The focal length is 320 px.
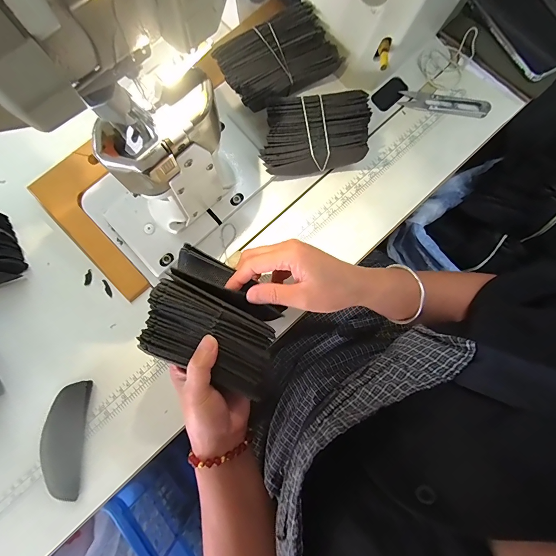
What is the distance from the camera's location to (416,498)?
0.644 feet

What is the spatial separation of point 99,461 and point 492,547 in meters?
0.370

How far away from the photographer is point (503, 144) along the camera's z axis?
0.514m

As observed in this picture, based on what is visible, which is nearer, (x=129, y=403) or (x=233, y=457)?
(x=233, y=457)

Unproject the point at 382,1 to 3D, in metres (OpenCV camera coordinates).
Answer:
(0.101, -0.268, 0.313)

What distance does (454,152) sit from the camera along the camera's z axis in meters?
0.427

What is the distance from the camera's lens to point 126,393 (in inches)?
14.68

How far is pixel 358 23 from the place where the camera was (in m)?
0.348

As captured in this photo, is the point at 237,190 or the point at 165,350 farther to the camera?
the point at 237,190

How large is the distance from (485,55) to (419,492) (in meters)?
0.527

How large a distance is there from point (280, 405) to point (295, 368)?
8.2 cm

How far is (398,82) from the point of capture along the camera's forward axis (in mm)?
446

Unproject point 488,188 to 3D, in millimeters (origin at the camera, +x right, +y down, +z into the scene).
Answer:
(343, -146, 528)

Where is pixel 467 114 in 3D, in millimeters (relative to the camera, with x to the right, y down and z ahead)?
(253, -218, 432)

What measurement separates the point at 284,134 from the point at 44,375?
1.286ft

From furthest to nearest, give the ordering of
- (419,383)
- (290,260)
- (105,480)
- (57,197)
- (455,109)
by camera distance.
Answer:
(455,109) > (57,197) > (105,480) > (290,260) > (419,383)

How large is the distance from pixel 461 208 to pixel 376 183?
0.240 meters

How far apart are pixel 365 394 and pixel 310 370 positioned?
0.277 m

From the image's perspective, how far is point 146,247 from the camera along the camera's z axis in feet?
1.280

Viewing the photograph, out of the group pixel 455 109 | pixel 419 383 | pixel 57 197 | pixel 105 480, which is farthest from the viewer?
pixel 455 109

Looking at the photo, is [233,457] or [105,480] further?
[105,480]

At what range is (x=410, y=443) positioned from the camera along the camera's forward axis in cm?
21.7

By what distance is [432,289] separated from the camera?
1.182ft
